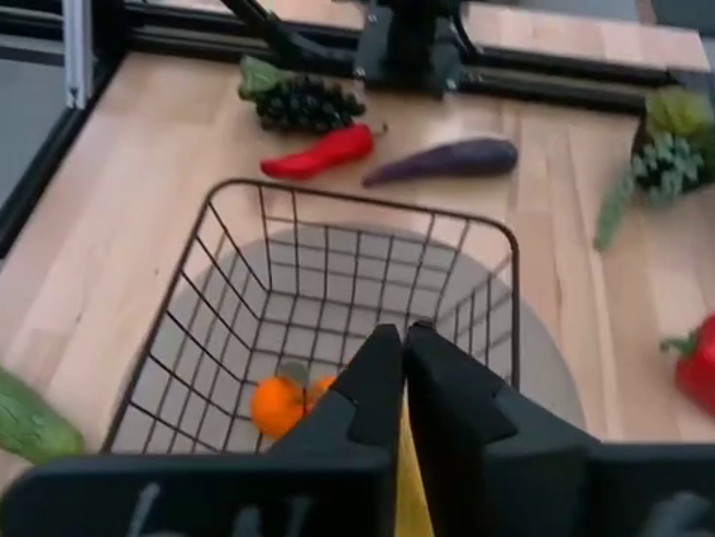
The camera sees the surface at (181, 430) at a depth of 371mm.
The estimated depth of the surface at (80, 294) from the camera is 443mm.
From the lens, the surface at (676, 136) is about 475mm away.
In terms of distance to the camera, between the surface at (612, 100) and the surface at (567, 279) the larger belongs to the surface at (612, 100).
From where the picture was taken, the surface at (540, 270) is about 473mm away.
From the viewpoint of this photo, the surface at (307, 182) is 514mm away.
